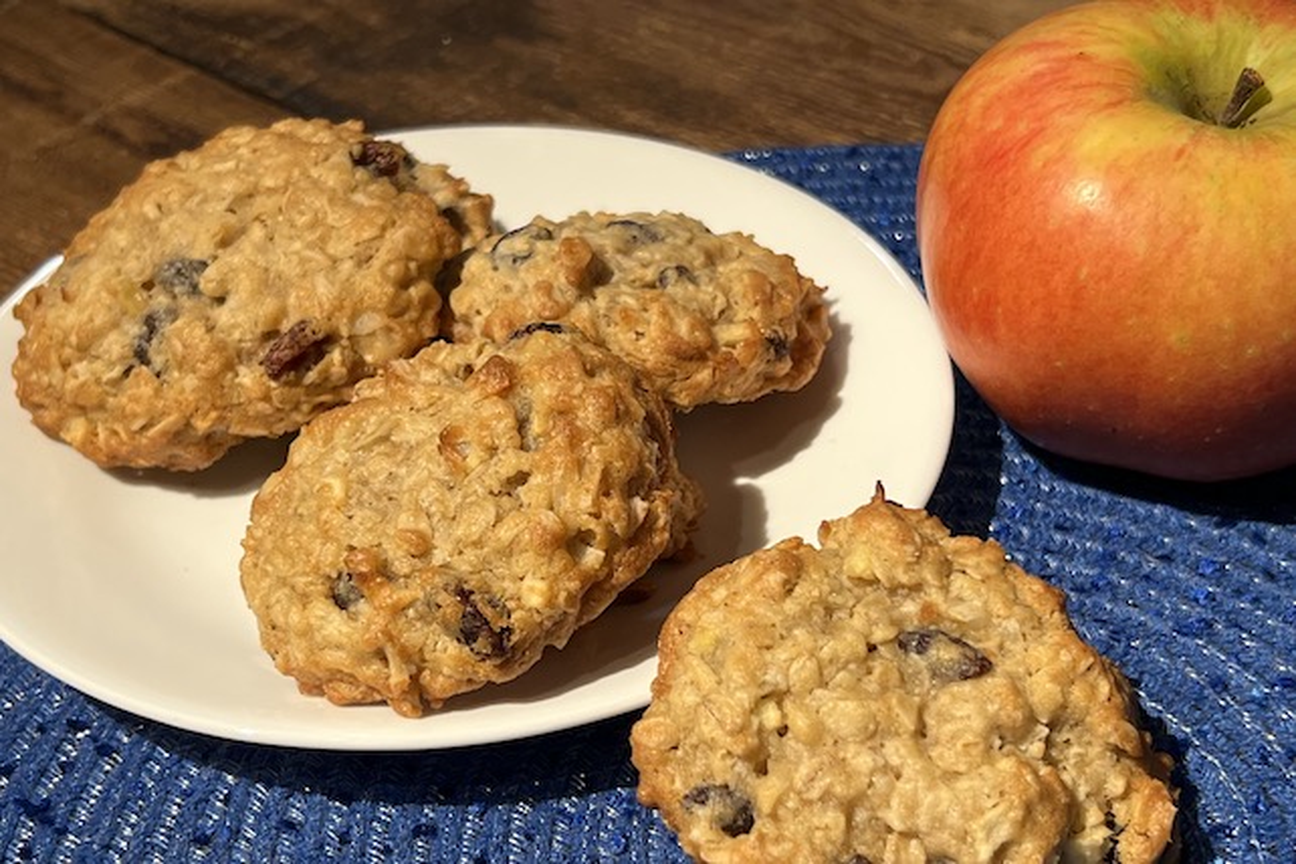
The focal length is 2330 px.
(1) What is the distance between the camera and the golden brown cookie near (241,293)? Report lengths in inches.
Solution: 13.4
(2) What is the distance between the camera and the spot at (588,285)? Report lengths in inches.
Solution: 13.4
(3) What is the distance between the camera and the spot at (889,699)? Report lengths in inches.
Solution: 11.4
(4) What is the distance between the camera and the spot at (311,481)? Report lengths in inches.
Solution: 12.7
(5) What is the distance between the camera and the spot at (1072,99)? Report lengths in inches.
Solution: 13.5
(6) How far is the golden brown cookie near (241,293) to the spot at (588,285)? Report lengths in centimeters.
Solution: 5.1
